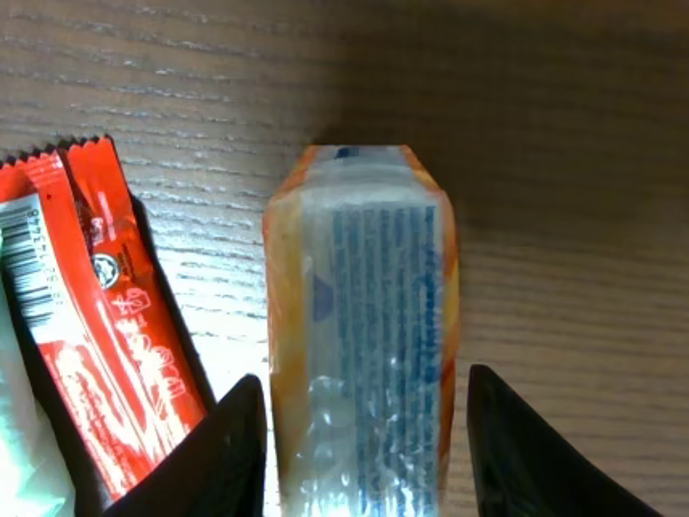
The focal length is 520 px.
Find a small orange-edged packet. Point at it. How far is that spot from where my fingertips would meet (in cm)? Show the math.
Where the fingertips would meet: at (353, 416), depth ≈ 9.5 cm
Small orange-edged packet: at (89, 298), depth ≈ 11.7 cm
Forward = object depth - fingertip depth = 11.7 - 9.5 = 2.2 cm
Right of the fingertips ≈ -5.9 cm
Down from the fingertips ≈ -1.8 cm
Total distance = √(forward² + right² + down²) = √(2.2² + (-5.9)² + (-1.8)²) = 6.5 cm
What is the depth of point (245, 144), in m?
0.119
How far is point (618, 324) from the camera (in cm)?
13.7
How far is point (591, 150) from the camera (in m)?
0.125
